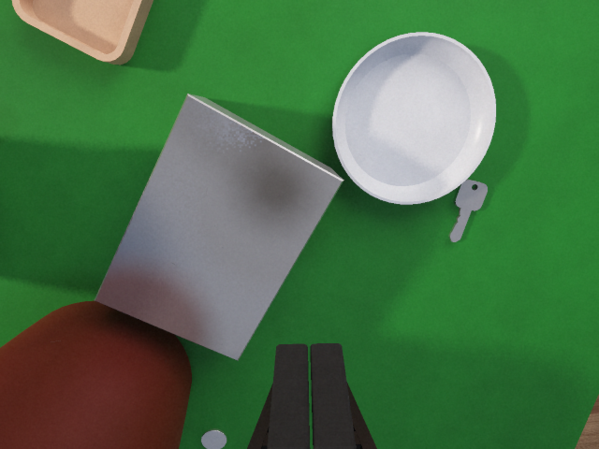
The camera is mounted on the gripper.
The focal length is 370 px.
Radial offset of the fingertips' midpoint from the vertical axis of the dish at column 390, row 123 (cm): 9.4
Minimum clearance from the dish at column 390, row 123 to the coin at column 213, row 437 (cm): 21.6
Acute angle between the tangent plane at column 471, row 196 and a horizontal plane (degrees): 0
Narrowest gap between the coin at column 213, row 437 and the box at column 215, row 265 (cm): 9.8
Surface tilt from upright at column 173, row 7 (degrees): 90
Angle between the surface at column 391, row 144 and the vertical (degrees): 90
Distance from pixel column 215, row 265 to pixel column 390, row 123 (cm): 13.4
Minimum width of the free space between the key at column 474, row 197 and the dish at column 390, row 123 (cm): 1.0
